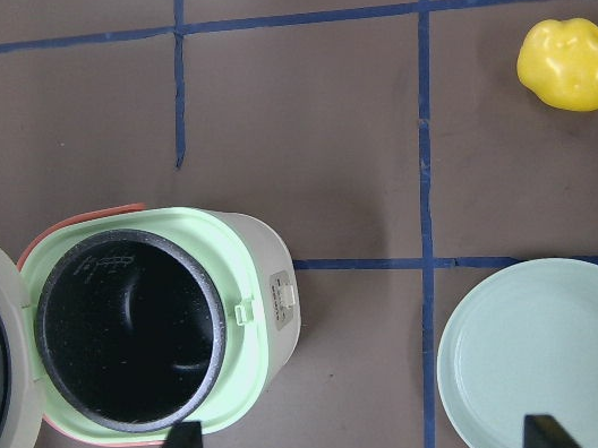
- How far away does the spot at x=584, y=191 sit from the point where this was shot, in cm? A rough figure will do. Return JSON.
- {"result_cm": 46}
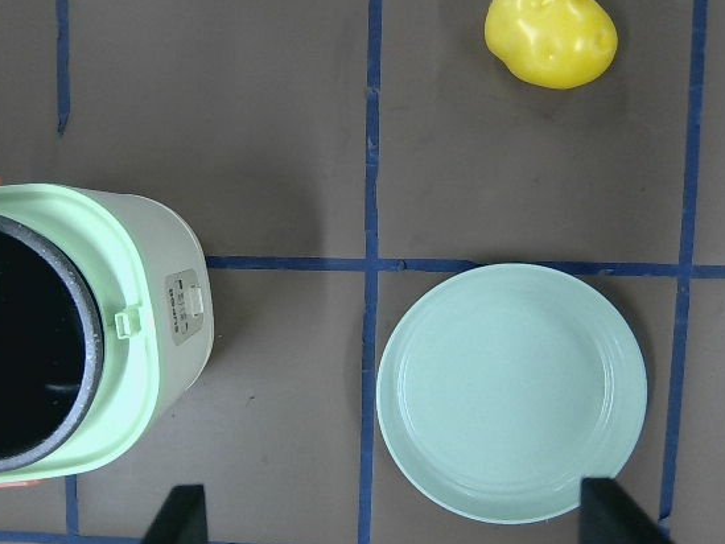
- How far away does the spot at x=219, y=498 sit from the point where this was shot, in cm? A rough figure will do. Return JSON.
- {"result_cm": 51}
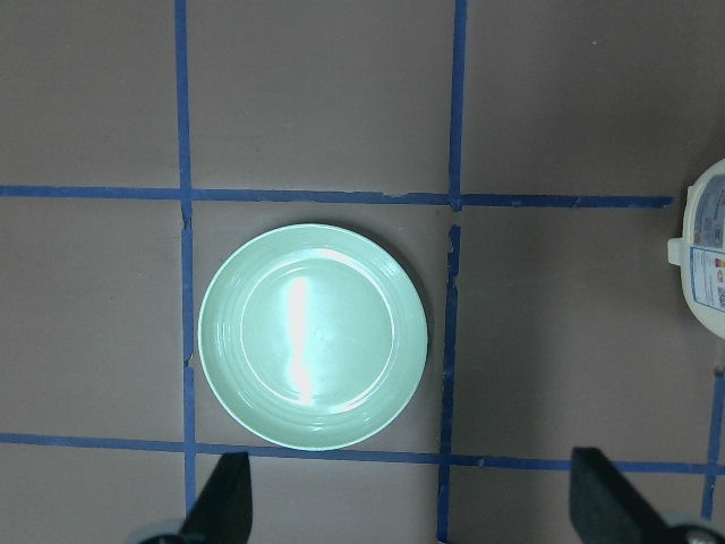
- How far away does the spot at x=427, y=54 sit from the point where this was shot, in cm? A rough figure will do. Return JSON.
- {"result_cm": 45}
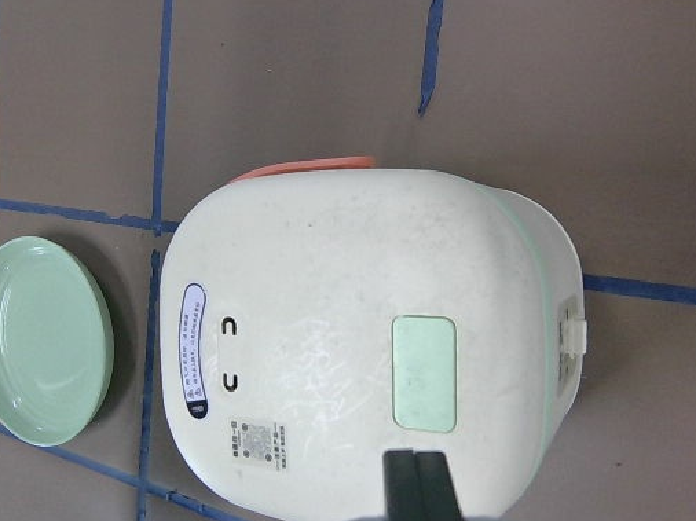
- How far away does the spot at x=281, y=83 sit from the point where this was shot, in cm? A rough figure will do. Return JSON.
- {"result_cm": 49}
